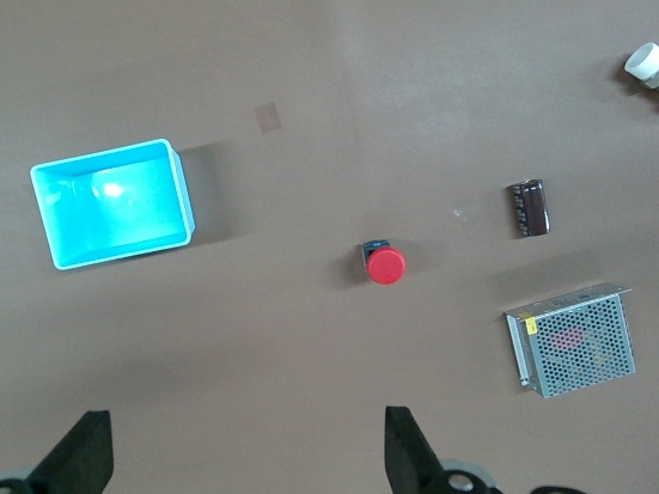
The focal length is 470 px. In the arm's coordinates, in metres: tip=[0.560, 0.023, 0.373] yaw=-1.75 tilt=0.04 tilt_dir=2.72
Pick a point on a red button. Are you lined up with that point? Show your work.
Red button: pixel (386, 263)
Spot straight below the gripper: (274, 256)
Error right in the picture ≈ 0.117 m
Error up in the picture ≈ 0.000 m
Picture right, in the arm's axes = (cos(yaw), sin(yaw)) = (cos(-1.75), sin(-1.75)) = (-0.178, -0.984)
Picture up, in the arm's axes = (-sin(yaw), cos(yaw)) = (0.984, -0.178)
Move = error right × picture right + error up × picture up = 0.117 × (-0.178, -0.984) + 0.000 × (0.984, -0.178) = (-0.021, -0.115) m
Goal = tip + move = (0.560, 0.023) + (-0.021, -0.115) = (0.539, -0.092) m
Distance to move = √((-0.021)² + (-0.115)²) = 0.117 m
Lined up (within 0.02 m)? 0.117 ≥ 0.02, so no
